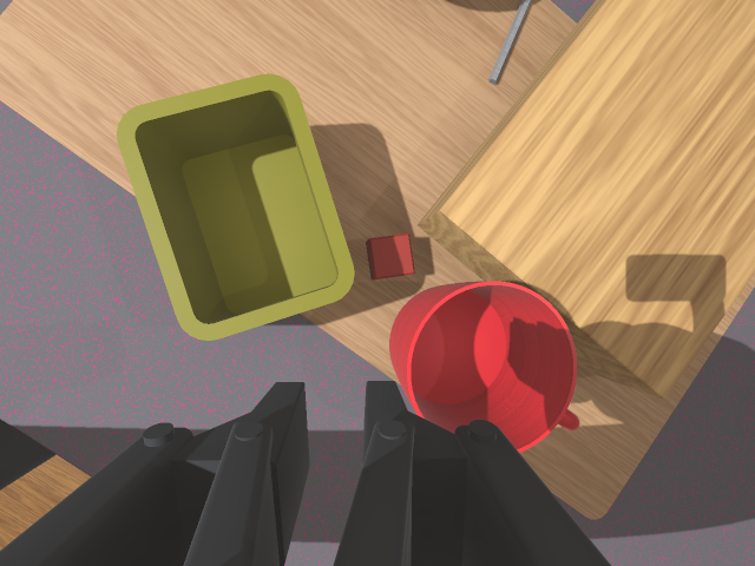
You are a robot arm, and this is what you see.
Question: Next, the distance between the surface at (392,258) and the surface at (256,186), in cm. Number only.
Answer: 10.1

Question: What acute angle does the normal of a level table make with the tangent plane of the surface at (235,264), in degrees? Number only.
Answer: 90

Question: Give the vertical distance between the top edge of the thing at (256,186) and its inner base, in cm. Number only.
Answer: 6.2

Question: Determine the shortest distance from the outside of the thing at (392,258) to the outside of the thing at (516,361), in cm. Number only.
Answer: 1.4

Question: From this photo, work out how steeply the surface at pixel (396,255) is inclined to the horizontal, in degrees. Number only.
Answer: 0

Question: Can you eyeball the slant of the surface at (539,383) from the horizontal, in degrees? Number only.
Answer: 89

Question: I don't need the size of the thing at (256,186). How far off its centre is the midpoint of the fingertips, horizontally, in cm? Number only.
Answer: 8.5

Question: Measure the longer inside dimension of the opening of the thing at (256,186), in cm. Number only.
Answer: 10.4

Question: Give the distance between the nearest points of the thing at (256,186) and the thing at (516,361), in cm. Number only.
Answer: 3.9

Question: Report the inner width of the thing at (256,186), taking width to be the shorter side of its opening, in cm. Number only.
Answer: 7.5

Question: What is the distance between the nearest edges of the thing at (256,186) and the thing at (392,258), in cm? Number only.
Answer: 1.5

